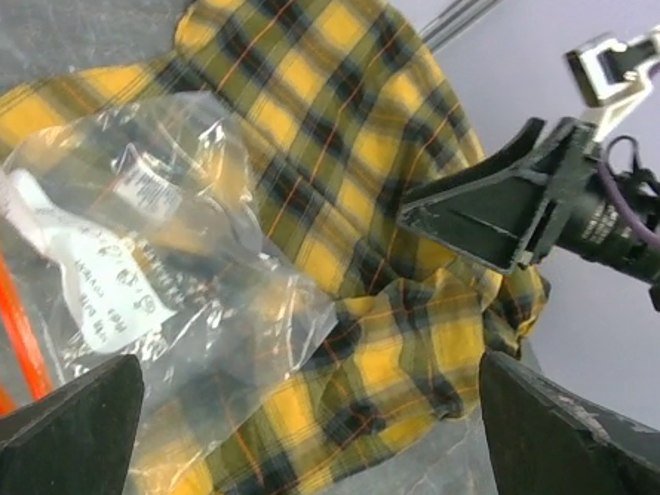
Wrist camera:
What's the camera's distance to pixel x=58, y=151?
About 41.4 centimeters

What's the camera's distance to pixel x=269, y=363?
About 45.5 centimeters

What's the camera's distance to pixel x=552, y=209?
About 34.9 centimeters

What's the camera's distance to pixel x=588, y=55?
About 35.9 centimeters

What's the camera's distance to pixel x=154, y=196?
About 46.7 centimeters

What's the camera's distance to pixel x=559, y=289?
About 86.0 centimeters

